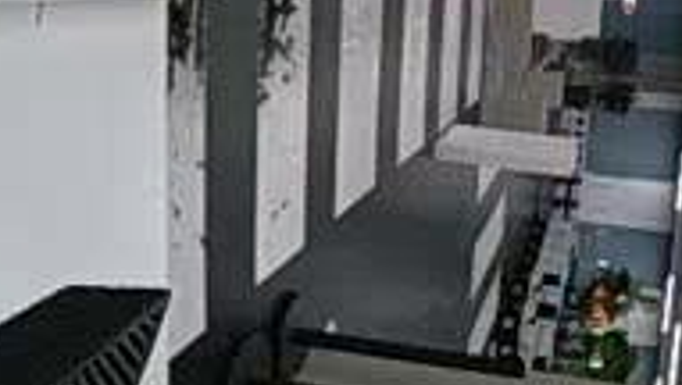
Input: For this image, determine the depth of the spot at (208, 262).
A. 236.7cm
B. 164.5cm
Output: A.
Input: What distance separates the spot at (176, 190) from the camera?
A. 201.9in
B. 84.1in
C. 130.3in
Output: B.
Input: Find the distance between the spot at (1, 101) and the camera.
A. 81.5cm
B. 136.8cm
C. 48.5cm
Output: C.
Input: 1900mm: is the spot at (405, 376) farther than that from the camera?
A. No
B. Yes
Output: B.
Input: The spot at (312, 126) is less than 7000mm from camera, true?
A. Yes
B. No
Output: A.
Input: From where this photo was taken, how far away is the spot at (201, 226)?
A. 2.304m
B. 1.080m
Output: A.
